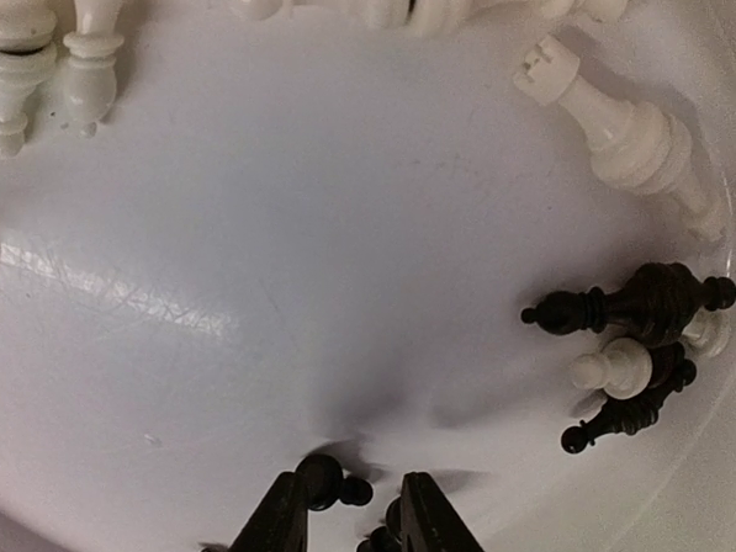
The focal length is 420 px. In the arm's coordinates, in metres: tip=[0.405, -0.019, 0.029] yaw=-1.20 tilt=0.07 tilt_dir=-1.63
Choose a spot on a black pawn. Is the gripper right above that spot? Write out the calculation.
Black pawn: pixel (635, 414)
Where the gripper would land: (350, 450)
Error right in the picture ≈ 0.078 m
Error up in the picture ≈ 0.011 m
Picture right, in the arm's axes = (cos(yaw), sin(yaw)) = (cos(-1.20), sin(-1.20)) = (0.362, -0.932)
Picture up, in the arm's axes = (-sin(yaw), cos(yaw)) = (0.932, 0.362)
Move = error right × picture right + error up × picture up = 0.078 × (0.362, -0.932) + 0.011 × (0.932, 0.362) = (0.038, -0.069) m
New position = tip + move = (0.405, -0.019) + (0.038, -0.069) = (0.443, -0.088) m
Distance to move = √(0.038² + (-0.069)²) = 0.079 m
Lined up (within 0.02 m)? 0.079 ≥ 0.02, so no
